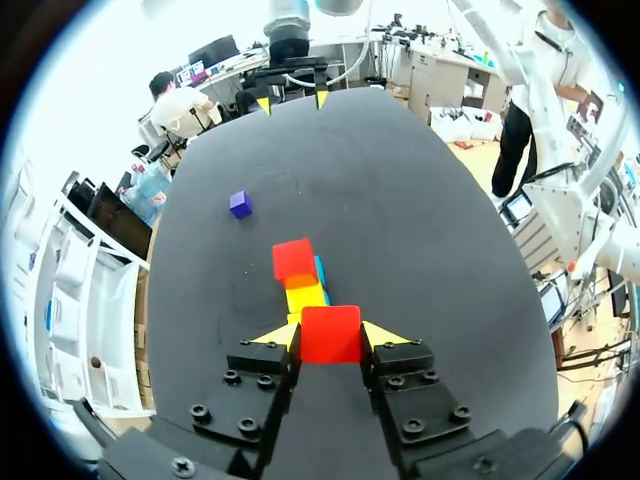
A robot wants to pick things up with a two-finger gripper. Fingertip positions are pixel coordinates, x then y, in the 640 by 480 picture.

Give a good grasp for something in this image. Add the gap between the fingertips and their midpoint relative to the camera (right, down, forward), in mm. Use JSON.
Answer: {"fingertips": [[230, 214], [250, 195]], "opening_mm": 50, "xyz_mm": [-159, -73, 350]}

